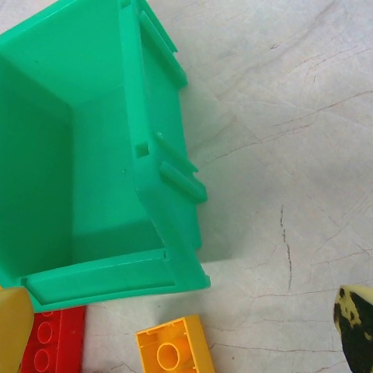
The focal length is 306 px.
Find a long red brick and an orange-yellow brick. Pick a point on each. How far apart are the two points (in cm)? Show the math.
Long red brick: pixel (53, 338), depth ≈ 19.1 cm
Orange-yellow brick: pixel (169, 350), depth ≈ 15.9 cm
Gap across the image ≈ 7.5 cm
Depth gap = 19.1 - 15.9 = 3.2 cm
Distance = sqrt(gap across the image^2 + depth gap^2) = sqrt(7.5^2 + 3.2^2) = 8.2 cm
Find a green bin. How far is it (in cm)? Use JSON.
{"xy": [80, 156], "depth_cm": 25.0}
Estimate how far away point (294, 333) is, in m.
0.154
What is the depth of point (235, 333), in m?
0.166
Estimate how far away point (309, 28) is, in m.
0.197
